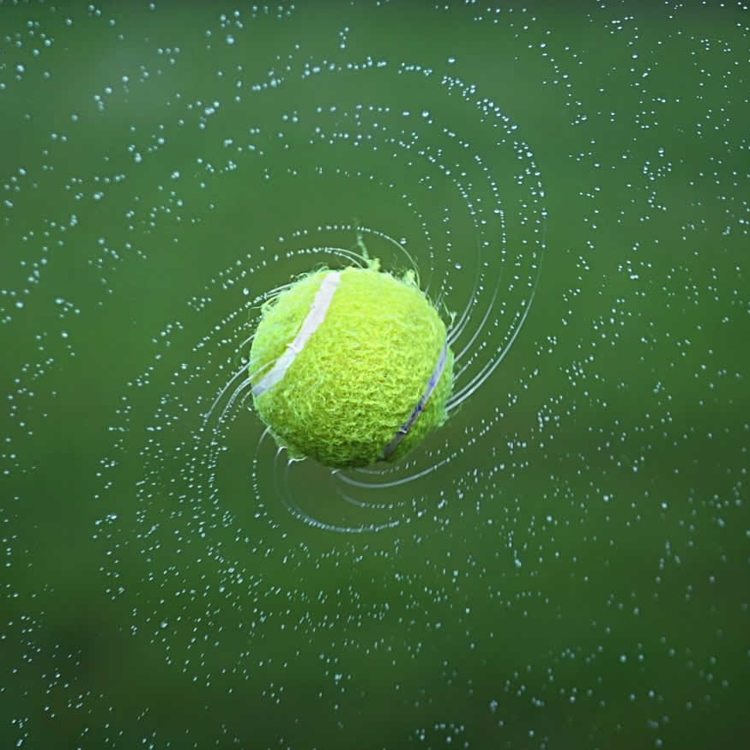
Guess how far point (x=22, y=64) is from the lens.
It's 20.1 in away.
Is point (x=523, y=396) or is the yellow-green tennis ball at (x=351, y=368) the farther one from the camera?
Looks like point (x=523, y=396).
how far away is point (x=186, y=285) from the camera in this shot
Estimated at 20.7 in.
